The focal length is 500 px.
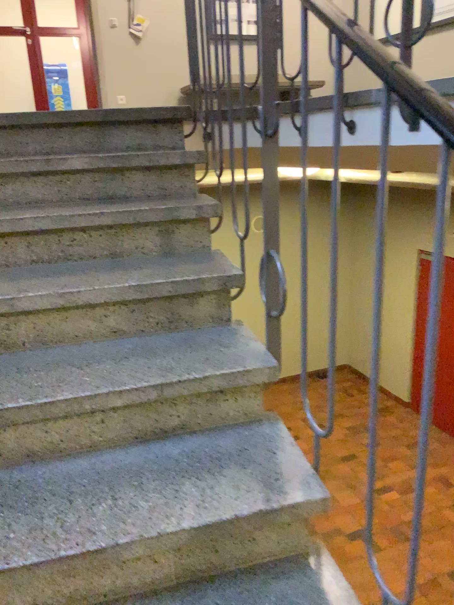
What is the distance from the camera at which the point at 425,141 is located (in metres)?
1.68

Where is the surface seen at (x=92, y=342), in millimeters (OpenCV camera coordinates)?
(-383, 134, 1440)

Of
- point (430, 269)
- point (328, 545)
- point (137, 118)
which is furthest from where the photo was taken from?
point (137, 118)

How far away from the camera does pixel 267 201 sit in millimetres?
1242

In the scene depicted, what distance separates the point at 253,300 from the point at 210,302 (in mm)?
135

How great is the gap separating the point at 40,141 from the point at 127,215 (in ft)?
2.16

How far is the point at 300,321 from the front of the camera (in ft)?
3.97

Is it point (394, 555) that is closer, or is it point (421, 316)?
point (421, 316)

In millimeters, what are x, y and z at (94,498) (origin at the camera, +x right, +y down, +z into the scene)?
(-274, 423, 1049)

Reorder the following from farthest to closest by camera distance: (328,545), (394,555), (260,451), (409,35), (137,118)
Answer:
(137,118)
(409,35)
(260,451)
(328,545)
(394,555)

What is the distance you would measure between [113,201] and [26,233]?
37 centimetres

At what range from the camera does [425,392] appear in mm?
729

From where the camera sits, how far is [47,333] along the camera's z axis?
143 cm

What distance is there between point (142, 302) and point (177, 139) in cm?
93

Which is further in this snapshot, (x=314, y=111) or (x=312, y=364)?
(x=314, y=111)

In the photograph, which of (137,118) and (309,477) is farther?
(137,118)

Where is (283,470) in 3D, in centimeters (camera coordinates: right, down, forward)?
(13, 39, 111)

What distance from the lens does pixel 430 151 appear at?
1.65 meters

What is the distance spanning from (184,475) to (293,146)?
160 centimetres

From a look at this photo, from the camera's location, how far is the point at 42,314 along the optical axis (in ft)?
4.67

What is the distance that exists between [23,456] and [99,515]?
1.01 feet

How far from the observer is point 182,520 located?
0.98 meters

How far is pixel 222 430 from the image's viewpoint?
129 cm
